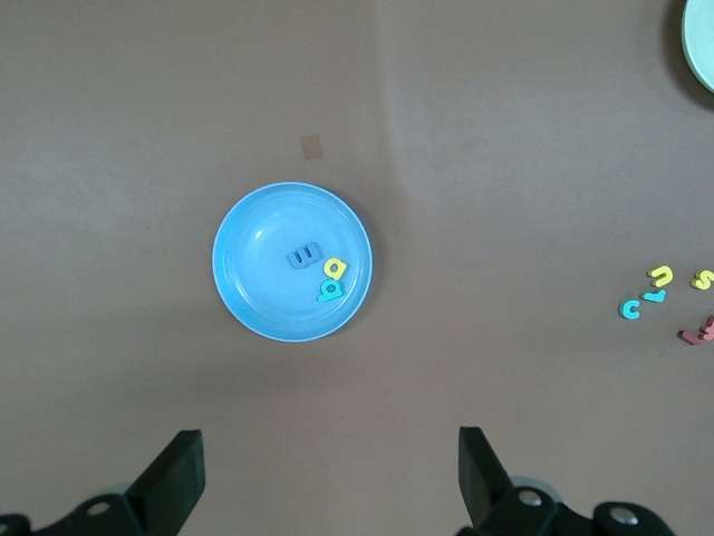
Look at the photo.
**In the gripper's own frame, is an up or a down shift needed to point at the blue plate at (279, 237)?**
up

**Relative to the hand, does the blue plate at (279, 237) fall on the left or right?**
left

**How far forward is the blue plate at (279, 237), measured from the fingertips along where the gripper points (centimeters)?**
39.4

